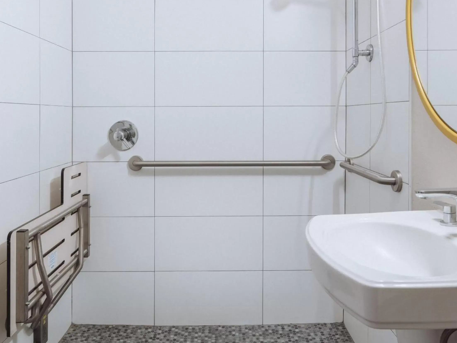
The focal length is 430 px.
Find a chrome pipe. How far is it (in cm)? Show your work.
Position in the image: (142, 163)
Edge pixels: (127, 163), (335, 161)
Apparent size = √((335 - 127)² + (163 - 161)²) = 208 px
Real size ≈ 108.6 cm
Depth = focal length × real size / apparent size = 430 × 108.6 / 208 = 224.5 cm
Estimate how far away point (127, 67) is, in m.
2.271
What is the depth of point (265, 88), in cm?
229.4
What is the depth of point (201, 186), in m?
2.300
